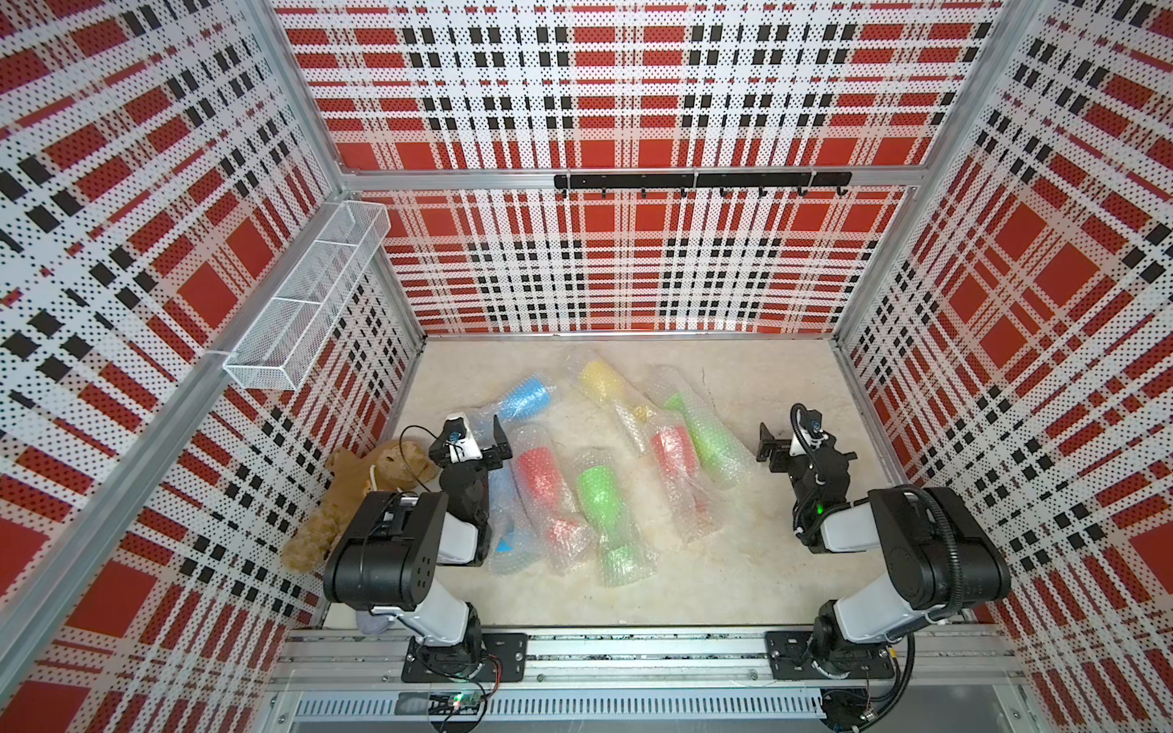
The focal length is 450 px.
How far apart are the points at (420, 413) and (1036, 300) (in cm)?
121.4
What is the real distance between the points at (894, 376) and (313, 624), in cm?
132.6
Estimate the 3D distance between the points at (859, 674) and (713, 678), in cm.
23.6
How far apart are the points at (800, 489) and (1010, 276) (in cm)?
49.8
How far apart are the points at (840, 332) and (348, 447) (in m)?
1.265
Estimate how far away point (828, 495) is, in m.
0.720
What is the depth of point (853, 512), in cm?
62.1
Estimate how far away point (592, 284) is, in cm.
116.9
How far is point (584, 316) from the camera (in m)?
1.268
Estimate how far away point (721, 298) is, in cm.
121.7
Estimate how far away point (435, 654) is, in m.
0.686
